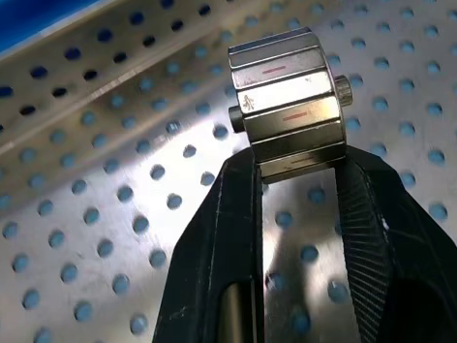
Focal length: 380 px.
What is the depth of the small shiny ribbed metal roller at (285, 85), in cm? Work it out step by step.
Physical span ≈ 3.7 cm
Edge pixels: (271, 35), (309, 172)
Span in pixels = √((309 - 271)² + (172 - 35)²) = 142 px
Distance = focal length × physical span / span in pixels = 380 × 3.7 / 142 = 9.9 cm
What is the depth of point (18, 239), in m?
0.14
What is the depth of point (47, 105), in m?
0.17
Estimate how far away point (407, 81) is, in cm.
16.1
